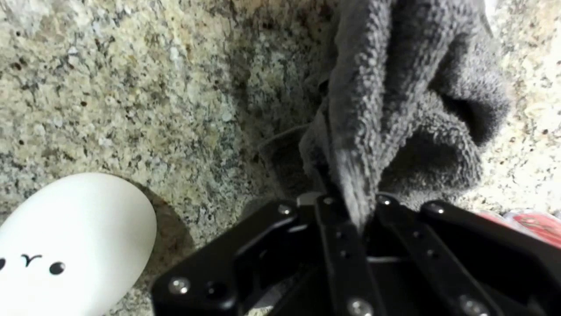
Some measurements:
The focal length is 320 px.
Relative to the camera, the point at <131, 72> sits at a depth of 29.7cm.
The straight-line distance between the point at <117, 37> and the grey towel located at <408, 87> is 26.3cm.
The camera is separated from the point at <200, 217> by 35.8cm.
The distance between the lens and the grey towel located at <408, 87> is 13.0cm.
